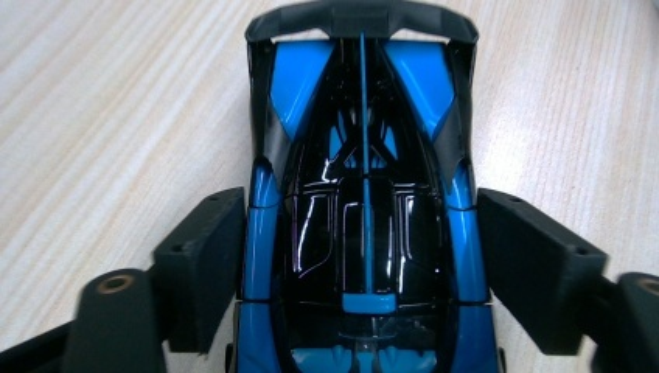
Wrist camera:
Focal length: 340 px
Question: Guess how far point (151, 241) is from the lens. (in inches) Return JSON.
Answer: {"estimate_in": 4.5}

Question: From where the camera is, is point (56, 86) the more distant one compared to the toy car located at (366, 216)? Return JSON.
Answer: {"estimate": true}

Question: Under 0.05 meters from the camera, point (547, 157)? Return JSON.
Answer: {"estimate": false}

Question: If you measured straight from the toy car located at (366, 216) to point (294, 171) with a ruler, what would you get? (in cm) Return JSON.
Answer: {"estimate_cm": 2.1}

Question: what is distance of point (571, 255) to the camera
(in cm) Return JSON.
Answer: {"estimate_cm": 6.0}

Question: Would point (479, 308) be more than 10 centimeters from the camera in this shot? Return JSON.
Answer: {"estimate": false}

